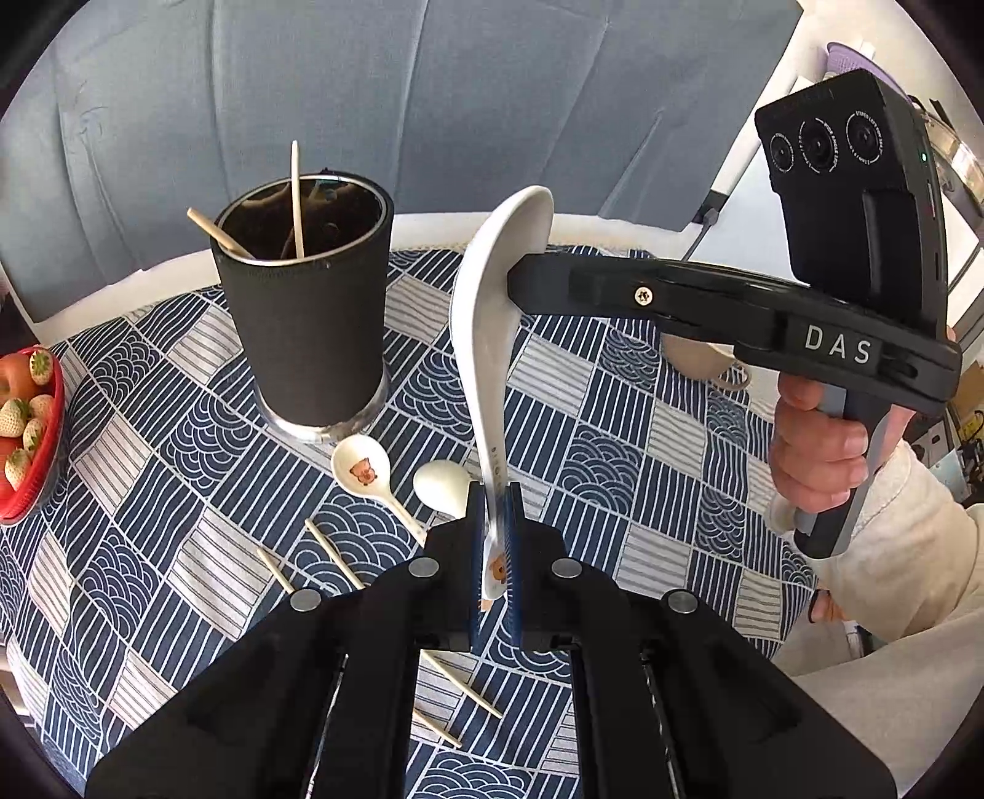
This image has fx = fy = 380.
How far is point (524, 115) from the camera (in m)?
0.360
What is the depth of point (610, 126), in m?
0.405
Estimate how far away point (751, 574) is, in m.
0.294
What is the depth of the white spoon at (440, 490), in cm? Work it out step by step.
True size ≈ 3.8 cm
Edge pixels: (437, 511), (445, 460)
Apparent size = √((445 - 437)² + (511 - 460)²) = 52 px
Distance from the camera = focal length · true size / apparent size = 380 · 3.8 / 52 = 27.8 cm
